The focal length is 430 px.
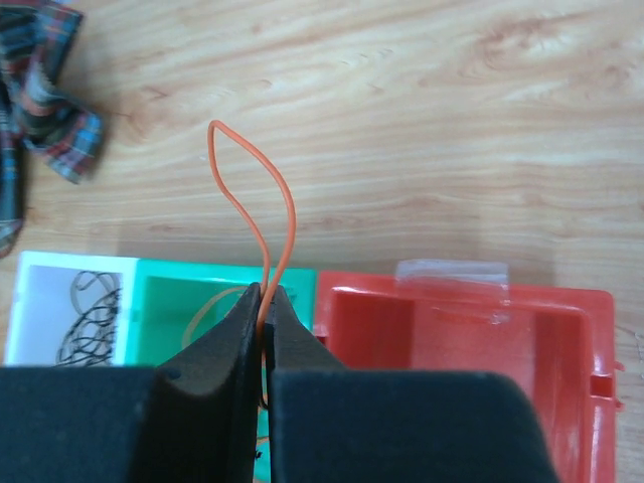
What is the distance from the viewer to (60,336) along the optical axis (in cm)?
32.6

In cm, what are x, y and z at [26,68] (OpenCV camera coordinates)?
(-29.4, -17.2, 40.2)

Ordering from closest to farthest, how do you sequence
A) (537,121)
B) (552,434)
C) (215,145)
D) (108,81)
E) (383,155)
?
(552,434)
(537,121)
(383,155)
(215,145)
(108,81)

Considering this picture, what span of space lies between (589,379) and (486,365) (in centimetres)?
8.4

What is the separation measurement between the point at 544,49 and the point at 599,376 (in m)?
0.191

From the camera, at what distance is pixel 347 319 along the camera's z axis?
21.6cm

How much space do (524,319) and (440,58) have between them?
0.558ft

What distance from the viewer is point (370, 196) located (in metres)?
0.293

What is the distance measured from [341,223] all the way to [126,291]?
14.6cm

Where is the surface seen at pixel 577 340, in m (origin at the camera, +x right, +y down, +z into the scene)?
(0.101, 0.039, 0.180)

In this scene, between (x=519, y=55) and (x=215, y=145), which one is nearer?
(x=519, y=55)

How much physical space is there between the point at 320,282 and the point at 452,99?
6.05 inches

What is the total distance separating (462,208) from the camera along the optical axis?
270mm

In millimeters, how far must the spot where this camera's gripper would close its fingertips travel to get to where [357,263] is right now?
148

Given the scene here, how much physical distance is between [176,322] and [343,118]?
18.0 cm

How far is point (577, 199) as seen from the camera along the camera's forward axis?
248 mm

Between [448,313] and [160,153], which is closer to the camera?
[448,313]

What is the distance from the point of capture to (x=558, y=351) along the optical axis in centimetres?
23.6

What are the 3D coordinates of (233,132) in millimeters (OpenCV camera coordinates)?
(-68, -84, 328)

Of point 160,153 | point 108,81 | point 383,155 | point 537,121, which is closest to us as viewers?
point 537,121

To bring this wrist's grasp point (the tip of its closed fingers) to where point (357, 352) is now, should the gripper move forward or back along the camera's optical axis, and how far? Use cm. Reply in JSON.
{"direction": "forward", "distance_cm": 9.2}

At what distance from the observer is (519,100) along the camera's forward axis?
0.266 metres

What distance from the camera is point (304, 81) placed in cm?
32.4

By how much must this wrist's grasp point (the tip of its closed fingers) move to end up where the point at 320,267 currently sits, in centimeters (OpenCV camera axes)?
(1.7, -0.1, 15.1)

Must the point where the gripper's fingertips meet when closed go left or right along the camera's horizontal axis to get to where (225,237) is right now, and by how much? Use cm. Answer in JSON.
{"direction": "left", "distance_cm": 5.6}

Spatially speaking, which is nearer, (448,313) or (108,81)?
(448,313)

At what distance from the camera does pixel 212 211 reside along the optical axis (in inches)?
13.41
